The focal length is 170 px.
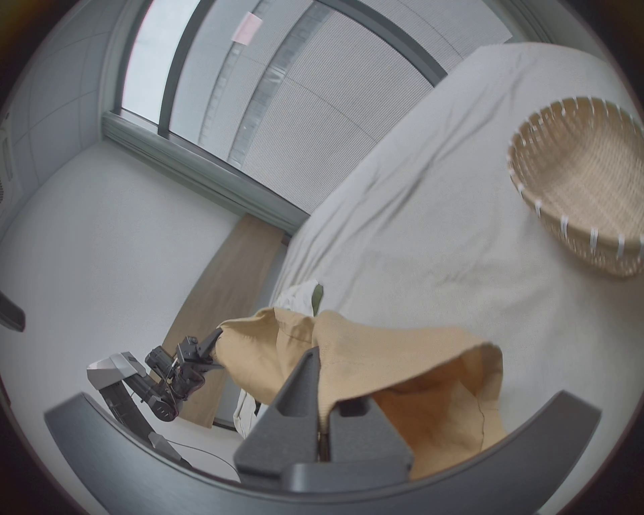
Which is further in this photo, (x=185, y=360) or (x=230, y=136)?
(x=230, y=136)

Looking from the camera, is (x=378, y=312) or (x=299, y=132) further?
(x=299, y=132)

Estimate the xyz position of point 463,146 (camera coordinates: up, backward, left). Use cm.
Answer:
(26.8, -29.9, -34.2)

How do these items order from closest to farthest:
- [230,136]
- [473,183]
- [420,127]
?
[473,183]
[420,127]
[230,136]

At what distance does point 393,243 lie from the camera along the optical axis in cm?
39.0

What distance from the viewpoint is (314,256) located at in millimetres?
797

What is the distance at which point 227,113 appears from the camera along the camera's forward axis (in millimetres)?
964

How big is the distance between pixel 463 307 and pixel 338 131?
3.973ft

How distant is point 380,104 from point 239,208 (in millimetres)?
1311

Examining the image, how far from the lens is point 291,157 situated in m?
1.18

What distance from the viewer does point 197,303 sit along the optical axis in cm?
88.0

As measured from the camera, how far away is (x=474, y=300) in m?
0.18

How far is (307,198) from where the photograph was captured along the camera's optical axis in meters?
1.40

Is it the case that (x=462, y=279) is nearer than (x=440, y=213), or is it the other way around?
(x=462, y=279)

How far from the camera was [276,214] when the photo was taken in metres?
1.40

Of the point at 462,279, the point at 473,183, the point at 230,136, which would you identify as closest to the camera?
the point at 462,279

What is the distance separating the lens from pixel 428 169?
38.4 cm

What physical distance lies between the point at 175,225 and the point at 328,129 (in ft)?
4.27

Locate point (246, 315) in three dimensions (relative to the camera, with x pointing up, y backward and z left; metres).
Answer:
(-0.356, -1.002, 0.464)

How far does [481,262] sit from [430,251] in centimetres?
10.0

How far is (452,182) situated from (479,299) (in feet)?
0.84

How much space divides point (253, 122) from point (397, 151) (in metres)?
1.05

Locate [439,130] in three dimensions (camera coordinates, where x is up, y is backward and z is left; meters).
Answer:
(0.397, -0.403, -0.372)
